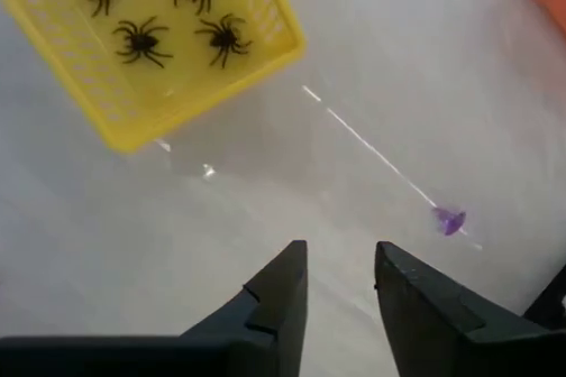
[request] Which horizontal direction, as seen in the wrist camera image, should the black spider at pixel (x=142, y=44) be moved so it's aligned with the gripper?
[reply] right
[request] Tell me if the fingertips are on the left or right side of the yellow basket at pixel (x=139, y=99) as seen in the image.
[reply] right
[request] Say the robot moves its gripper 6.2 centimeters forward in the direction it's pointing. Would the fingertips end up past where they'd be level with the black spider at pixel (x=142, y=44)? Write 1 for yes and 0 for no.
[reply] 0
